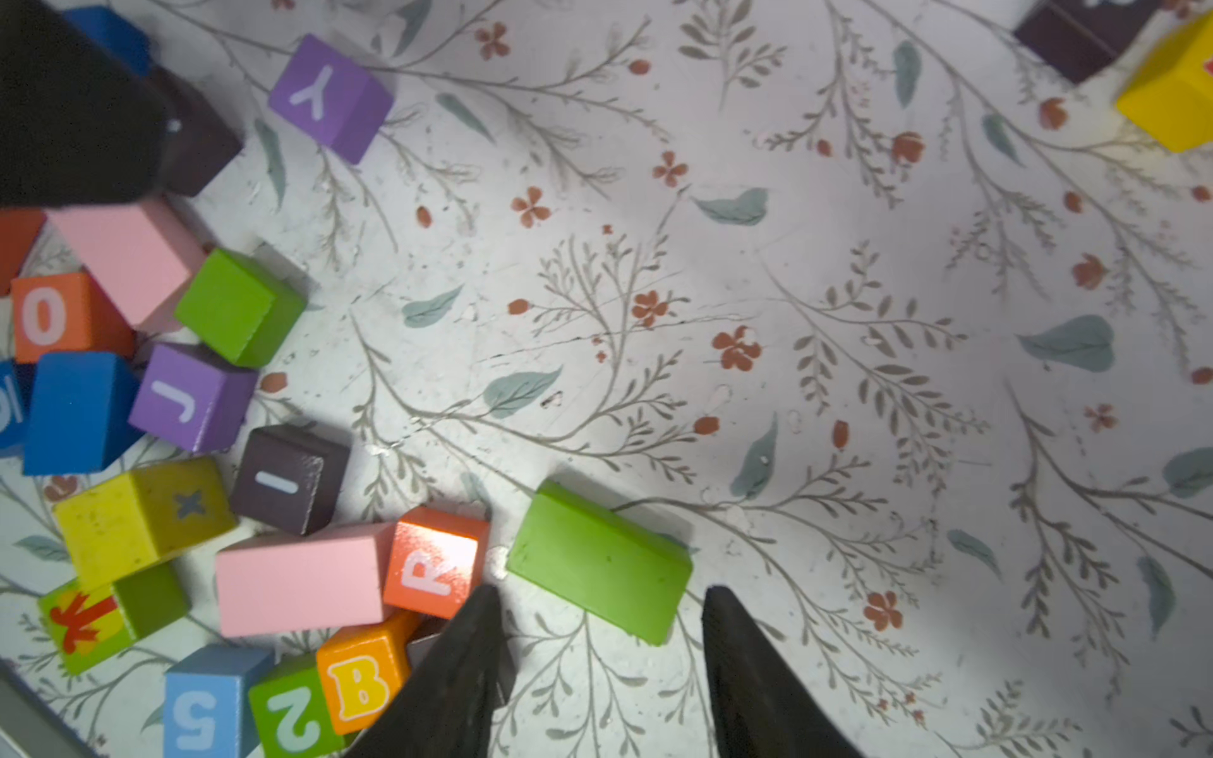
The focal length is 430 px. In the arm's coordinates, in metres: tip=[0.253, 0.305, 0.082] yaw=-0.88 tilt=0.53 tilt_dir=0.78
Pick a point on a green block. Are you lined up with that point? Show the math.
Green block: at (613, 566)
Spot straight below the gripper: (611, 541)
Gap right in the image ≈ 0.001 m
Gap up in the image ≈ -0.008 m
Image right, in the arm's axes = (cos(yaw), sin(yaw)) = (cos(-0.88), sin(-0.88)) = (0.637, -0.771)
Image up, in the arm's axes = (-sin(yaw), cos(yaw)) = (0.771, 0.637)
Move = gap right × image right + gap up × image up = 0.001 × (0.637, -0.771) + (-0.008) × (0.771, 0.637) = (-0.006, -0.006) m
New position = tip + move = (0.253, 0.305) + (-0.006, -0.006) = (0.247, 0.299) m
Distance to move = √((-0.006)² + (-0.006)²) = 0.008 m
Lined up (within 0.02 m)? 0.008 < 0.02, so yes
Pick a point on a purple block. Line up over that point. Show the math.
Purple block: at (330, 98)
Spot straight below the gripper: (611, 541)
Gap right in the image ≈ -0.102 m
Gap up in the image ≈ 0.144 m
Image right, in the arm's axes = (cos(yaw), sin(yaw)) = (cos(-0.88), sin(-0.88)) = (0.637, -0.771)
Image up, in the arm's axes = (-sin(yaw), cos(yaw)) = (0.771, 0.637)
Move = gap right × image right + gap up × image up = -0.102 × (0.637, -0.771) + 0.144 × (0.771, 0.637) = (0.046, 0.170) m
New position = tip + move = (0.253, 0.305) + (0.046, 0.170) = (0.299, 0.475) m
Distance to move = √(0.046² + 0.170²) = 0.176 m
Lined up before the move (within 0.02 m)? 0.176 ≥ 0.02, so no
